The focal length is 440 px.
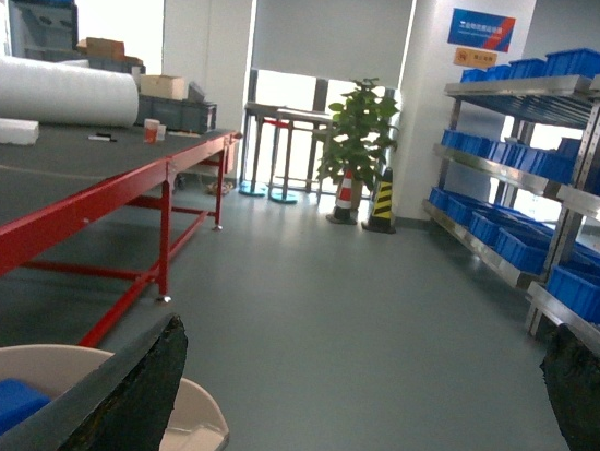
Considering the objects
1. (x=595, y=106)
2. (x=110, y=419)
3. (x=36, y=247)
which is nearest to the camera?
(x=110, y=419)

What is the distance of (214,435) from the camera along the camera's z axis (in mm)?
300

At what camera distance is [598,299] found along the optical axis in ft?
6.475

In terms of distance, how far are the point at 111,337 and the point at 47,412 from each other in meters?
2.234

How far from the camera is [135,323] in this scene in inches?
88.14

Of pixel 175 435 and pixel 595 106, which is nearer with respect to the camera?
pixel 175 435

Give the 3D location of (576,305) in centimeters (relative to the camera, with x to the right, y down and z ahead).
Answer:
(138.4, 39.9, 209.5)

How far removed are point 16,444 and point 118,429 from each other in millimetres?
14

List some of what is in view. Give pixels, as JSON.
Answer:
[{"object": "shelf", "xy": [551, 193]}]

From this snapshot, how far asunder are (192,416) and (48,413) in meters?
0.268

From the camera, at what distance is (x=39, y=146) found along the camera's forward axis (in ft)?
6.687

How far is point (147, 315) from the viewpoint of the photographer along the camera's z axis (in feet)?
7.672

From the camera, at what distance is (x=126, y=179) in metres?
1.619

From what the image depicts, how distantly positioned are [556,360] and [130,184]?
5.658 ft

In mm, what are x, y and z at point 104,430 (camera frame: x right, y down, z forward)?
(-31, 33, 70)

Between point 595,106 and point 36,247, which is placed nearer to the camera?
point 36,247

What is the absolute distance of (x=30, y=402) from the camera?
0.932 feet

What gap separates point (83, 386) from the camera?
7.5cm
